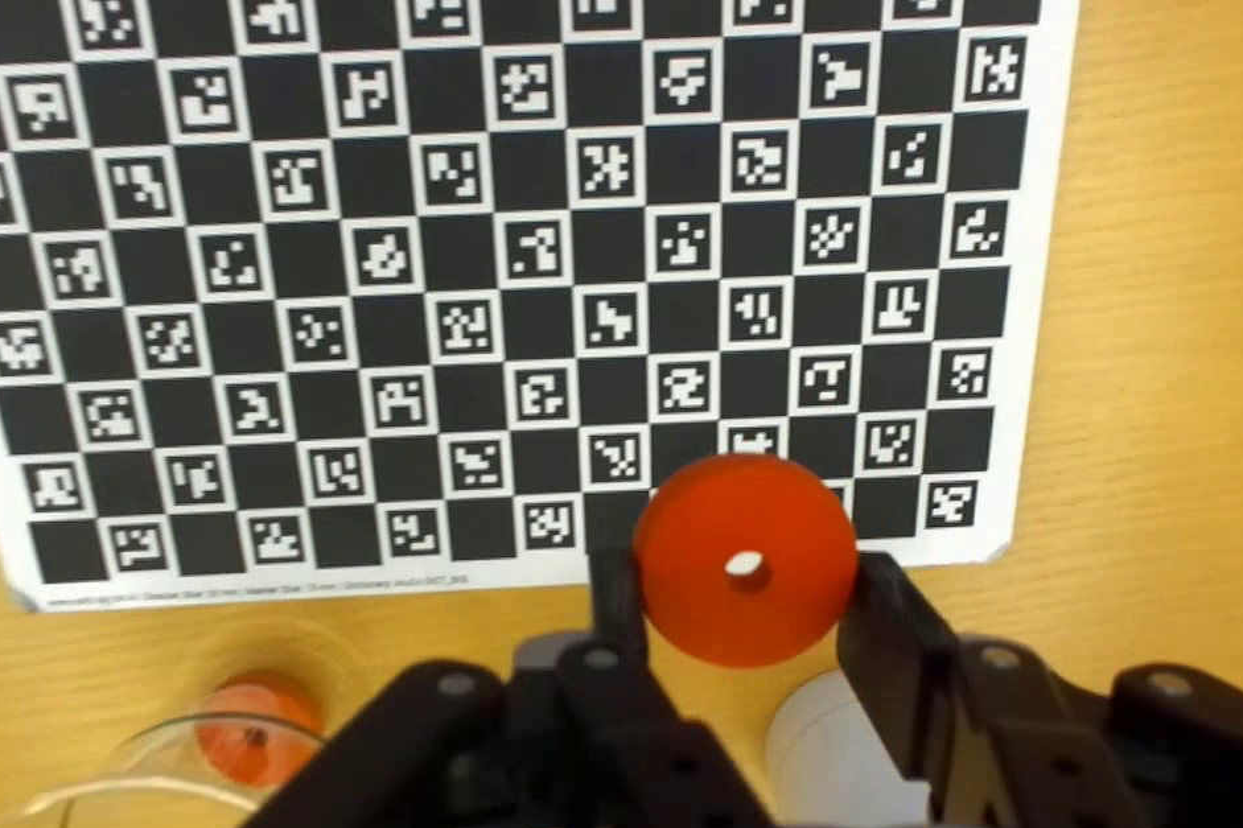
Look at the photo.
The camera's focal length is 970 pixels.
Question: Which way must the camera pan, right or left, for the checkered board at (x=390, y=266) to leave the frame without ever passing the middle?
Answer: Right.

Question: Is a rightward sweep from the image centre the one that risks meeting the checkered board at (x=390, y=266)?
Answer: No.

